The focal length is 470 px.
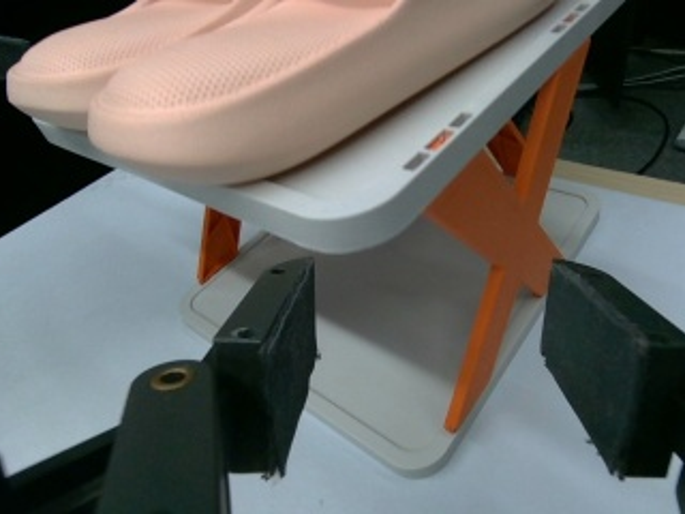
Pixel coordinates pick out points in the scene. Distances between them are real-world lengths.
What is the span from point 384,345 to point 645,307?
0.233 metres

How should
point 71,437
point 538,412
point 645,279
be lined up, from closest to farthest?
point 538,412
point 645,279
point 71,437

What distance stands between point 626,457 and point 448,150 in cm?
9.9

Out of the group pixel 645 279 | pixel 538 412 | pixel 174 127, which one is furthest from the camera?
pixel 645 279

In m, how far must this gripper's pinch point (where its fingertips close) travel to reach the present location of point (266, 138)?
0.065

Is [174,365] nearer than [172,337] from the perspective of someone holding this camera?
Yes

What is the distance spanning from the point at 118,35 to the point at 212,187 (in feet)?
0.346

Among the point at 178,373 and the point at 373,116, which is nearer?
the point at 178,373

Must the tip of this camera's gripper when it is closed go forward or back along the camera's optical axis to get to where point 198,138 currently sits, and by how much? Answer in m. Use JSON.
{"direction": "forward", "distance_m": 0.023}

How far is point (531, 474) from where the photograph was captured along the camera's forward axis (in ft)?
0.752

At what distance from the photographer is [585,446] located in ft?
0.760

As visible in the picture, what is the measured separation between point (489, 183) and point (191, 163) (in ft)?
0.350

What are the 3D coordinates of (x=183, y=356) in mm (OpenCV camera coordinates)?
(-115, 73, 350)

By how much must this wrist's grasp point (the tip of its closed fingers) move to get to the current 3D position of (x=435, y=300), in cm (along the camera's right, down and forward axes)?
(4.5, 2.4, 20.4)

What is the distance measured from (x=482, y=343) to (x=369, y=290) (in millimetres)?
124

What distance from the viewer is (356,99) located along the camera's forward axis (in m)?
0.152

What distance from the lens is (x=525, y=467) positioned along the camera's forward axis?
232 millimetres

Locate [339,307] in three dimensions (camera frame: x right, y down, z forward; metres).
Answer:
(-0.002, 0.036, 0.335)

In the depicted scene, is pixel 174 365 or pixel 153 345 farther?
pixel 153 345

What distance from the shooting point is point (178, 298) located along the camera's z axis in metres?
0.400

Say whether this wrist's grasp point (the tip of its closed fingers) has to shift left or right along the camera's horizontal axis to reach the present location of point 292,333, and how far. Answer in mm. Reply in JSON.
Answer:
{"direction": "left", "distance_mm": 28}

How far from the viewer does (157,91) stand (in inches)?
5.55

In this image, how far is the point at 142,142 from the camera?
0.137 m

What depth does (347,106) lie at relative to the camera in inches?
5.94

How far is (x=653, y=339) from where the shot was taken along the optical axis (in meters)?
0.064

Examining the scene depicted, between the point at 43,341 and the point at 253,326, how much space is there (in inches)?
15.92

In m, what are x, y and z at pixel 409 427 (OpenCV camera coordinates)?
(0.038, 0.094, 0.255)
